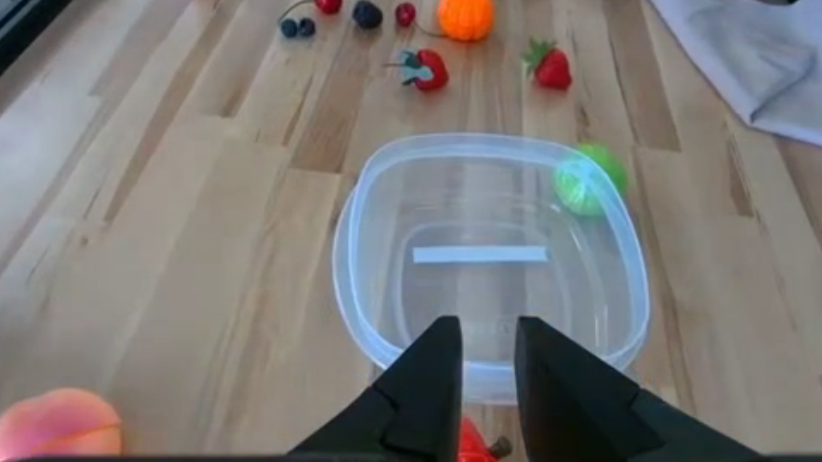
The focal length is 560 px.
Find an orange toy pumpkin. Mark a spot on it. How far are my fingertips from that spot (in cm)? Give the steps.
Where the fingertips would meet: at (498, 347), depth ≈ 11.0 cm
Orange toy pumpkin: at (464, 11), depth ≈ 49.1 cm
Ahead = object depth - fingertip depth = 49.1 - 11.0 = 38.1 cm
Right of the fingertips ≈ 0.5 cm
Down from the fingertips ≈ -23.0 cm
Straight-line distance = √(ahead² + right² + down²) = √(38.1² + 0.5² + (-23.0)²) = 44.5 cm
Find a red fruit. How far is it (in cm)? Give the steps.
Location: (548, 62)
Edges: (547, 42), (547, 86)
Apparent size = 86 - 42 = 44 px
Physical size ≈ 3.8 cm
Distance from the camera = focal length · physical size / apparent size = 560 · 3.8 / 44 = 48.4 cm
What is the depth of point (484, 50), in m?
0.503
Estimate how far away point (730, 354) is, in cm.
33.7
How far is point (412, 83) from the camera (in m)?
0.462
